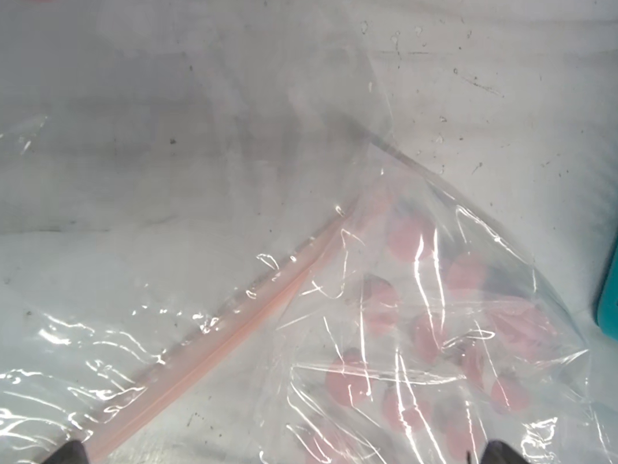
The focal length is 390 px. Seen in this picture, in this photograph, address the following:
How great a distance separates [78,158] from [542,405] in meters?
0.30

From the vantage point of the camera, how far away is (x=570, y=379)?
10.79 inches

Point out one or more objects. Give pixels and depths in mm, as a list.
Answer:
- zip-top bag (165,201): 165 mm

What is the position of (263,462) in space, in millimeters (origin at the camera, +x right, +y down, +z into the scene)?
(-23, 107, 188)

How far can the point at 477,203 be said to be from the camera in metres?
0.23

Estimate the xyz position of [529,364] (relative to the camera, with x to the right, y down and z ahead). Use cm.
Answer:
(14.2, 8.1, 25.7)

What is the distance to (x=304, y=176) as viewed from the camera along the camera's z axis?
19.0 centimetres

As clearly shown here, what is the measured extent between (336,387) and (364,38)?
0.548ft

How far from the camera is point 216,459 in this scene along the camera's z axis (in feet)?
0.59

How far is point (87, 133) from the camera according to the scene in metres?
0.15

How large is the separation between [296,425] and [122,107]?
160 millimetres

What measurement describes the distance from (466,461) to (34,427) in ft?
0.77

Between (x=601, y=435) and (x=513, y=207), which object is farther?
(x=601, y=435)

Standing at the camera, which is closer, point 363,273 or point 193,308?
point 193,308

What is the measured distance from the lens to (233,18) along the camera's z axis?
0.17 meters

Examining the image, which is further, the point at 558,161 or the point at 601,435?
the point at 601,435

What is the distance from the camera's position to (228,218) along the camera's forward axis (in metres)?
0.18

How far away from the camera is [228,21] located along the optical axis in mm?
173
